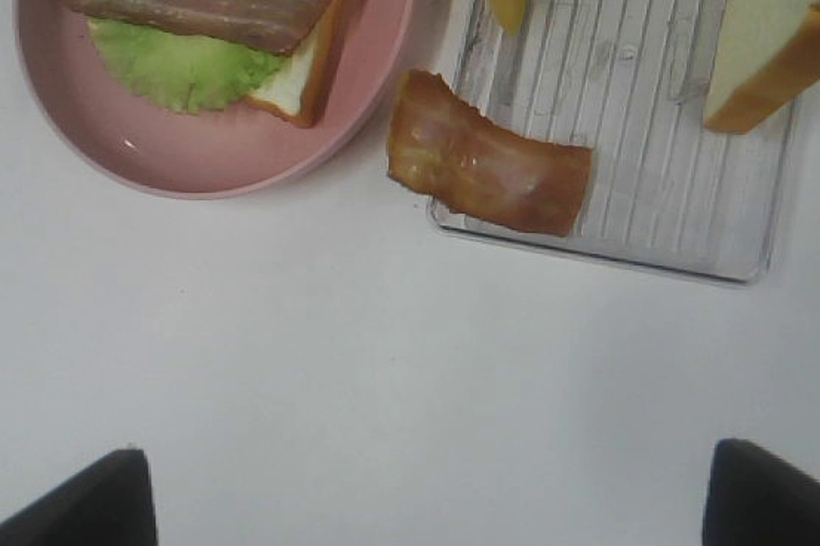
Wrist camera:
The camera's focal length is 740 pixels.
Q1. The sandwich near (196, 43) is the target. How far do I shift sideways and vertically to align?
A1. 104 millimetres to the left; 62 millimetres up

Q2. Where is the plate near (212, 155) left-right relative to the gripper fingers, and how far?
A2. 101 millimetres to the left

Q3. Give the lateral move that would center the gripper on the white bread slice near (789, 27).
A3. 118 millimetres to the right

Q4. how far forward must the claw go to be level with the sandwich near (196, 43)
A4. 281 millimetres

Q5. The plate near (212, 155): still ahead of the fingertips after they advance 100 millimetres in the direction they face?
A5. Yes

